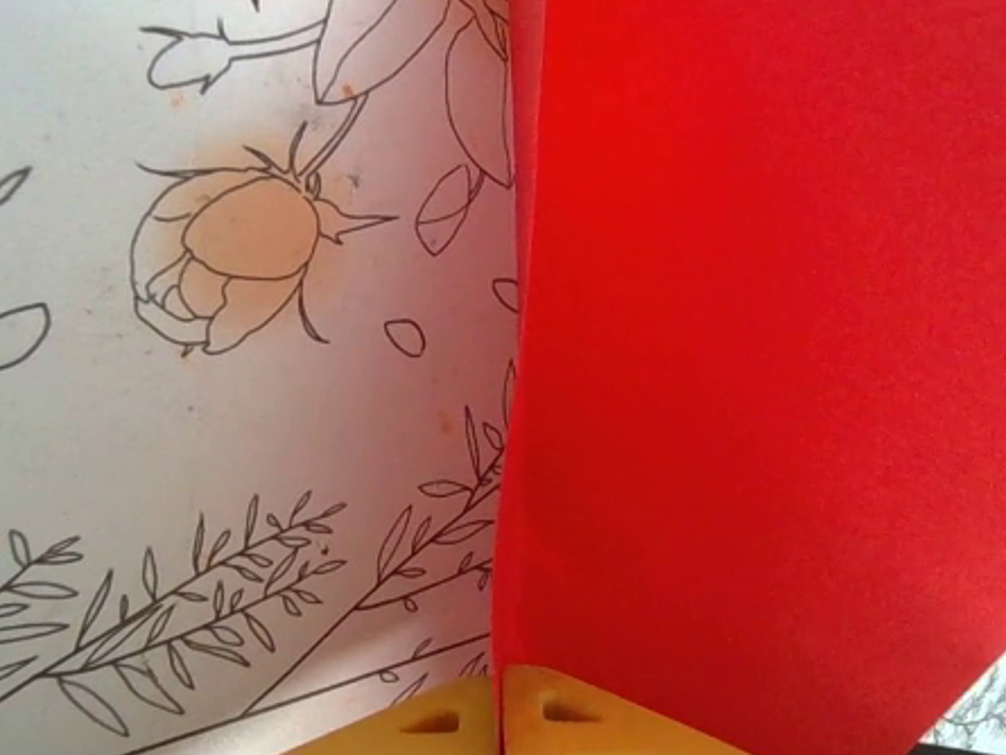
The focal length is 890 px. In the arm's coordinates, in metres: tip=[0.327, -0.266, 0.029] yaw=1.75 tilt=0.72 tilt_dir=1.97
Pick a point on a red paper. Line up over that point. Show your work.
Red paper: pixel (866, 136)
Spot straight below the gripper: (397, 638)
Error right in the image ≈ 0.035 m
Error up in the image ≈ 0.058 m
Image right, in the arm's axes = (cos(yaw), sin(yaw)) = (cos(1.75), sin(1.75)) = (-0.178, 0.984)
Image up, in the arm's axes = (-sin(yaw), cos(yaw)) = (-0.984, -0.178)
Move = error right × image right + error up × image up = 0.035 × (-0.178, 0.984) + 0.058 × (-0.984, -0.178) = (-0.063, 0.024) m
Target = tip + move = (0.327, -0.266) + (-0.063, 0.024) = (0.264, -0.242) m
Distance to move = √((-0.063)² + 0.024²) = 0.067 m
Lined up to begin with (within 0.02 m)? 0.067 ≥ 0.02, so no
